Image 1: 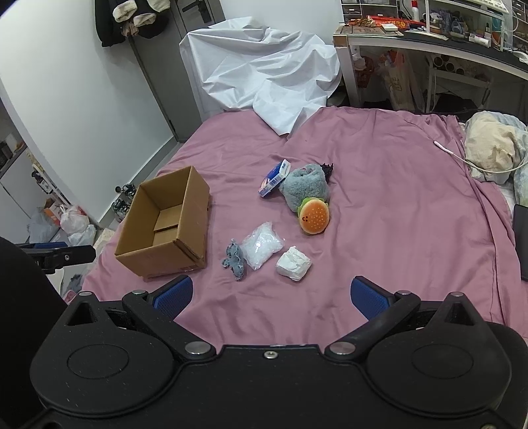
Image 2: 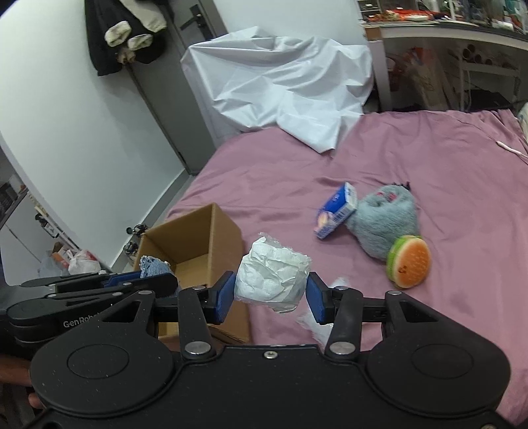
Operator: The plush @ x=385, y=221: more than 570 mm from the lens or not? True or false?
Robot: False
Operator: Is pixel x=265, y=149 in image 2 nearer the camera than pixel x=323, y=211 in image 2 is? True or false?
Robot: False
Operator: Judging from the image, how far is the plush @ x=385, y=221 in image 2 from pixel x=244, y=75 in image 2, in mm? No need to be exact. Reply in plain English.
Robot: Somewhere around 749 mm.
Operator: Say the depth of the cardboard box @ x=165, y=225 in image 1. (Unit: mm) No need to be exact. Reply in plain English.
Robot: Somewhere near 541 mm.
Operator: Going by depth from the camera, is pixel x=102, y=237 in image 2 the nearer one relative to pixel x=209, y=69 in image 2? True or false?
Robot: False
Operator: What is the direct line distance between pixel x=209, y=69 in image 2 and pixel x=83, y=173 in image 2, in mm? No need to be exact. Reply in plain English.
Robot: It comes to 950 mm.
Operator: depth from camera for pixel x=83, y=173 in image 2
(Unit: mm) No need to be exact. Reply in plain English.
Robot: The depth is 1074 mm.
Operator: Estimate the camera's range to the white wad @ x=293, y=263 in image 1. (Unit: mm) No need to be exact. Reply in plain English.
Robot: Its depth is about 358 mm.
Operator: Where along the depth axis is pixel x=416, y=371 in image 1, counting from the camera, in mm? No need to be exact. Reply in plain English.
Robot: Looks like 42 mm.
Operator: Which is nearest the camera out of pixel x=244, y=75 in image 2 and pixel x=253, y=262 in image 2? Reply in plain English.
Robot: Pixel x=253, y=262 in image 2 is nearer the lens.
